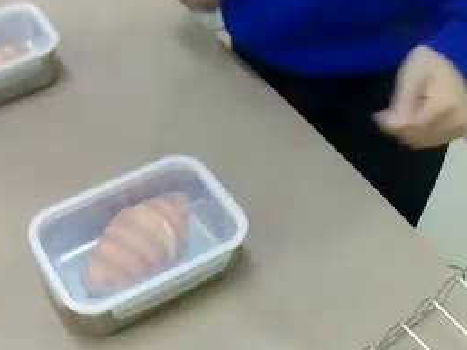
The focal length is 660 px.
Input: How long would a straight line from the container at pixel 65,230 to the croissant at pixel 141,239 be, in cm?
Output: 7.7
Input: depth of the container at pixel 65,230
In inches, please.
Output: 25.2
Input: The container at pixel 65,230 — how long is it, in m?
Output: 0.201
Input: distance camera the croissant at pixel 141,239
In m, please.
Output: 0.648
